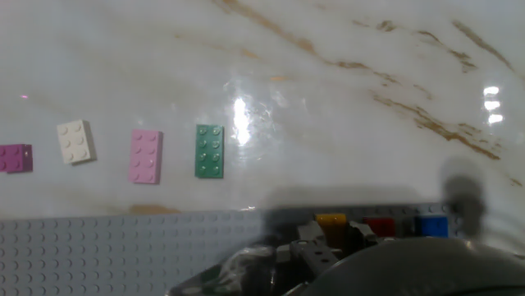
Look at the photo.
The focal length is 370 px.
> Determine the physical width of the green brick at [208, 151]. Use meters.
Somewhere near 0.017m.
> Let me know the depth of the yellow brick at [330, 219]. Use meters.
It's roughly 0.200m from the lens.
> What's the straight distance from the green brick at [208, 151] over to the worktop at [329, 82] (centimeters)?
That's roughly 8.8cm.
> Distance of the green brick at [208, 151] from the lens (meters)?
About 0.225m from the camera.
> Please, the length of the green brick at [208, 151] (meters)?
About 0.032m, I think.
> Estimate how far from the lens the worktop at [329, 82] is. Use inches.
Its depth is about 9.3in.
